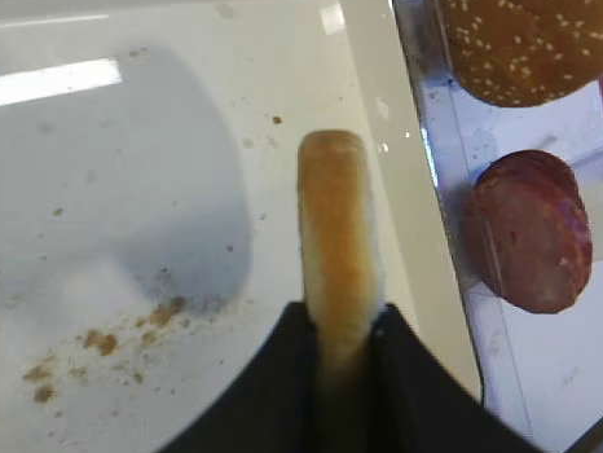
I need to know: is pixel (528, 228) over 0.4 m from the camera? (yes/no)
No.
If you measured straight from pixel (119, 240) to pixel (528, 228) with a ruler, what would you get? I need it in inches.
6.6 in or so.
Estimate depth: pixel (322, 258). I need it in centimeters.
Looks like 11.0 cm.
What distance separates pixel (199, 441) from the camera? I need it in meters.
Its depth is about 0.074 m.
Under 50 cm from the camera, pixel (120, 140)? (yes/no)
Yes.
